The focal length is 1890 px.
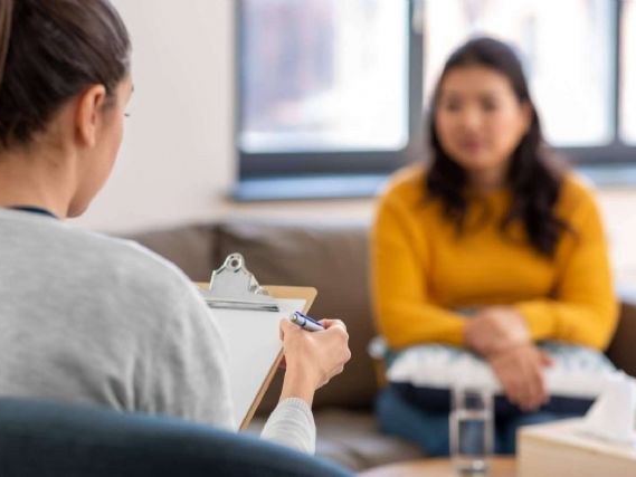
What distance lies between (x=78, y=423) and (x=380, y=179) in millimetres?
3914

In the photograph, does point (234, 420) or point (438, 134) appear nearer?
point (234, 420)

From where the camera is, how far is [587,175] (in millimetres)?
5433

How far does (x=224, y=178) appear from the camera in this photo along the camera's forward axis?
185 inches

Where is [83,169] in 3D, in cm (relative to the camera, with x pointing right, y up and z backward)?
(-19, 6, -154)

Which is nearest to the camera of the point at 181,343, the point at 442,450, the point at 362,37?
the point at 181,343

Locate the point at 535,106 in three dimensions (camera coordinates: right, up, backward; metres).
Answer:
(0.47, 0.29, -4.10)

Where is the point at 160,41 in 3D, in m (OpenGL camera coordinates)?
(-0.37, 0.46, -4.44)

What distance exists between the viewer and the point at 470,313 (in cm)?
395

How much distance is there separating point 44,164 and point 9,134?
45 millimetres

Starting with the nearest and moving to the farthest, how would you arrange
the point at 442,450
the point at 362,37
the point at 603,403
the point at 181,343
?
1. the point at 181,343
2. the point at 603,403
3. the point at 442,450
4. the point at 362,37

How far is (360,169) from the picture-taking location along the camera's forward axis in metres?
5.24

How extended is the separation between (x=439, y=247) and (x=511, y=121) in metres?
0.31

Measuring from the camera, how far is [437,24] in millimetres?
5267

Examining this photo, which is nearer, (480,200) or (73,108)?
(73,108)

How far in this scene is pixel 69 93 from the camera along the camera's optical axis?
4.78ft

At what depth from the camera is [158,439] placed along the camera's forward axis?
1254 mm

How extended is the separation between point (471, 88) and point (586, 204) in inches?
14.4

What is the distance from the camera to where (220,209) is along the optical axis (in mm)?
4709

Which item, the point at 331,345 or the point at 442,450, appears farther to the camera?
the point at 442,450

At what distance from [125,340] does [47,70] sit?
0.22 m

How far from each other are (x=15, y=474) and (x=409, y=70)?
13.1ft

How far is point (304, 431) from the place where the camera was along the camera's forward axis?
1.54 metres
